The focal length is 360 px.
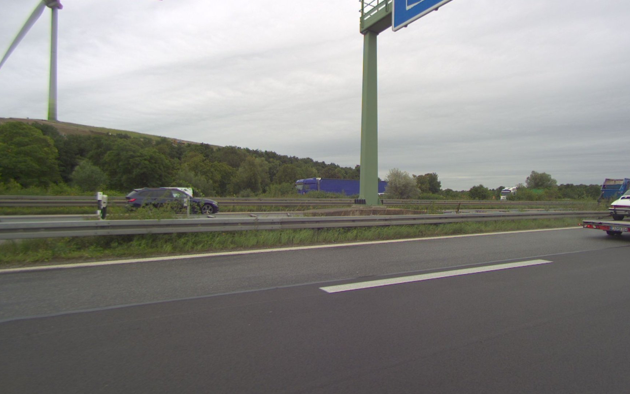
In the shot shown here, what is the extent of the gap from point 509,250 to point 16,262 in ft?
34.5

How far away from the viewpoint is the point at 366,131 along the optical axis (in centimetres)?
1243

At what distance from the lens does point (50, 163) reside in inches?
2068

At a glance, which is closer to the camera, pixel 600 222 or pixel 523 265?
pixel 523 265

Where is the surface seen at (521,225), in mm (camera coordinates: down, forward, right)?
(1188, 15588, 9134)

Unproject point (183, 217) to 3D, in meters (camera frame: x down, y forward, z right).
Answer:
(0.46, 8.52, -3.07)

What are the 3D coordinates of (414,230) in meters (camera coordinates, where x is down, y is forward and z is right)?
(1.10, 12.23, 3.43)

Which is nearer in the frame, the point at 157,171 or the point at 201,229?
the point at 201,229

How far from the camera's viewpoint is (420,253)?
8.30 meters

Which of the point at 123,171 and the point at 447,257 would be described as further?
the point at 123,171

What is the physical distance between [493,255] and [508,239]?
321 cm

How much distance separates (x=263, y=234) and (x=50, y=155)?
2278 inches

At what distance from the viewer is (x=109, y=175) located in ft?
202

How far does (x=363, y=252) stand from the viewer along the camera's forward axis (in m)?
8.28

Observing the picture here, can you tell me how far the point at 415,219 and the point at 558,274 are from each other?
6.18 metres

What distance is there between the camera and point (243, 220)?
9.36 meters

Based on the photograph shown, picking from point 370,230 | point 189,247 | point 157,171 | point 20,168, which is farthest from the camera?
point 157,171

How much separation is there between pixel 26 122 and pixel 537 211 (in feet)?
212

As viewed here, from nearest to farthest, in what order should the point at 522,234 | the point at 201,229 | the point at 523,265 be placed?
1. the point at 523,265
2. the point at 201,229
3. the point at 522,234

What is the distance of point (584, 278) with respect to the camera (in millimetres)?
6302

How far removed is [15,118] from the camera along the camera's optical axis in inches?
2030

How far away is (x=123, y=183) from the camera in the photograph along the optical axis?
59897 mm

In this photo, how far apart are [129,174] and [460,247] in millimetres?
59515
